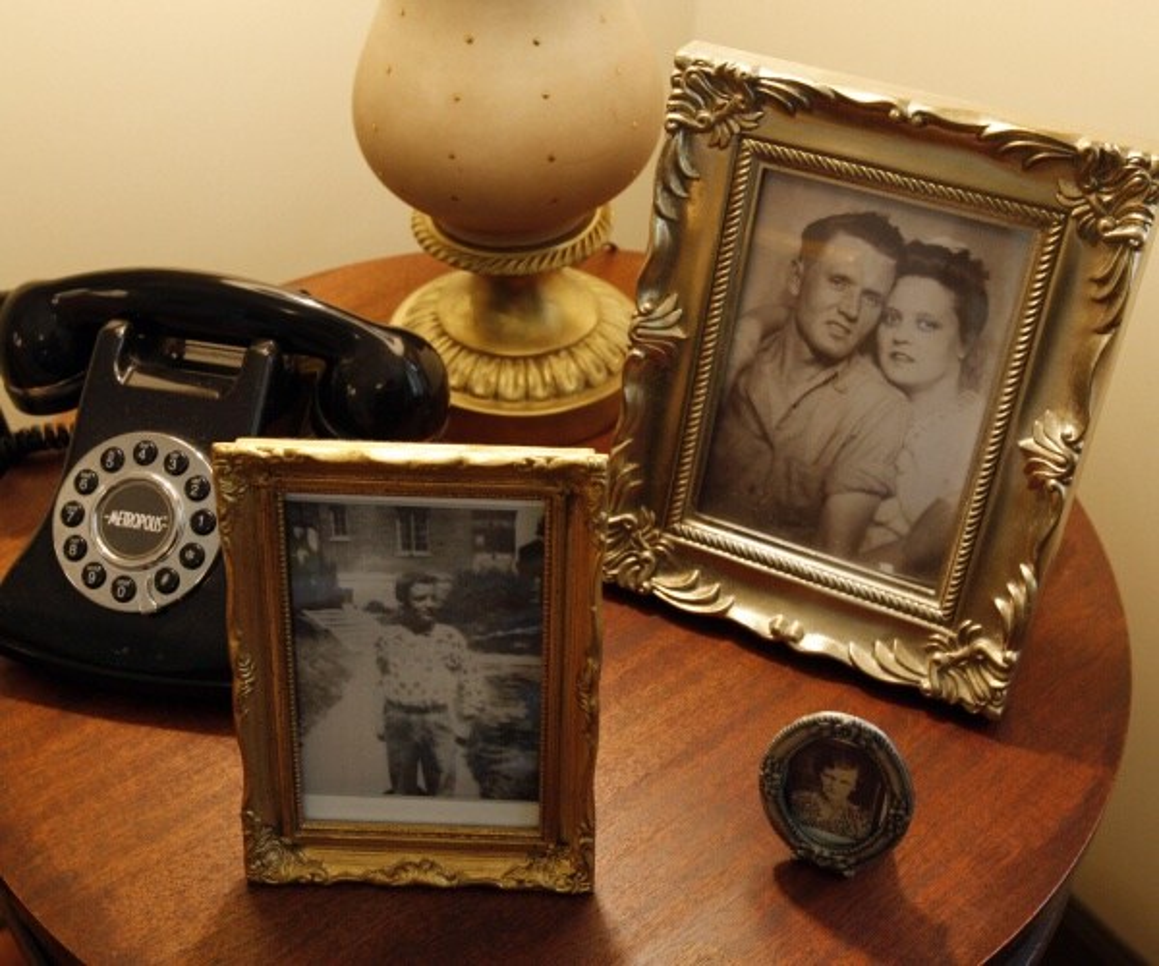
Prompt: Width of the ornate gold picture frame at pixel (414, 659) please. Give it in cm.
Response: 16.6

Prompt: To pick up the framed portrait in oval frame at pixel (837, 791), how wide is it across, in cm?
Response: 7.3

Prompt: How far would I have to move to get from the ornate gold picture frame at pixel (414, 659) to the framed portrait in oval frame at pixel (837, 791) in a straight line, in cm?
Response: 20.4

